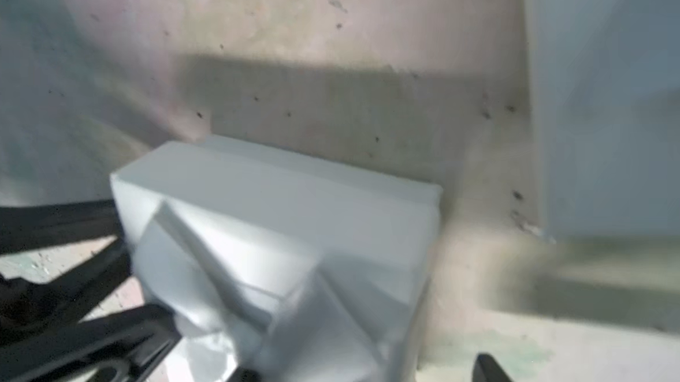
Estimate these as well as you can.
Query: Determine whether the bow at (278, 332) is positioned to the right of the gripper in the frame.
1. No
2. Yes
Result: 1
